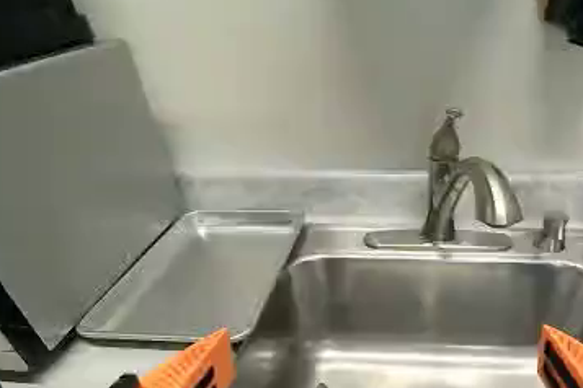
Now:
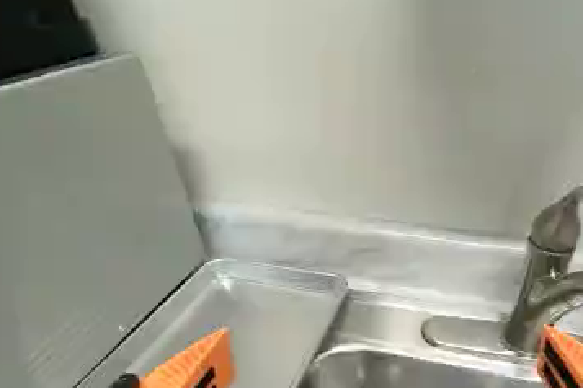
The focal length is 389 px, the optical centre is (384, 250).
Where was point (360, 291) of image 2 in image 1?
[312, 223]
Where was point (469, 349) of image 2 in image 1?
[401, 246]
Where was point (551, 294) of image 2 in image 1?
[445, 189]
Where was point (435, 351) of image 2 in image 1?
[376, 251]
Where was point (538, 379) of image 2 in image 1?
[447, 258]
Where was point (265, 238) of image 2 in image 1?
[231, 191]
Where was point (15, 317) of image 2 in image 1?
[61, 232]
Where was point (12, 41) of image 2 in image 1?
[40, 28]
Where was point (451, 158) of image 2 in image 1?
[371, 111]
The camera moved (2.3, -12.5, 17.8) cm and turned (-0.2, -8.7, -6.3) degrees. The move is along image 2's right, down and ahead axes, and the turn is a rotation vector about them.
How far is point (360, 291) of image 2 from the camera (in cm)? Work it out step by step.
Same point in image 1: (312, 223)
Lens distortion: small
Corrected for the turn = (312, 223) rotated by (0.2, 8.7, 6.3) degrees = (375, 218)
Shift in y = 218 − 291 = -73 px
Pixels from centre = 218 − 250 = -32 px
Depth = (focal length × move down − pixels from centre × move ahead) / shift = (389 × (-12.5) − (-32) × 17.8) / (-73) = (-4862.5 − (-569.6)) / (-73) = -4292.9 / (-73) = 58.8 cm
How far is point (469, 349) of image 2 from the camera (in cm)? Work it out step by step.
Same point in image 1: (401, 246)
Lens distortion: small
Corrected for the turn = (401, 246) rotated by (0.2, 8.7, 6.3) degrees = (461, 250)
Shift in y = 250 − 349 = -99 px
Pixels from centre = 250 − 250 = 0 px
Depth = (focal length × move down − pixels from centre × move ahead) / shift = (389 × (-12.5) − 0 × 17.8) / (-99) = (-4862.5 − 0) / (-99) = -4862.5 / (-99) = 49.1 cm
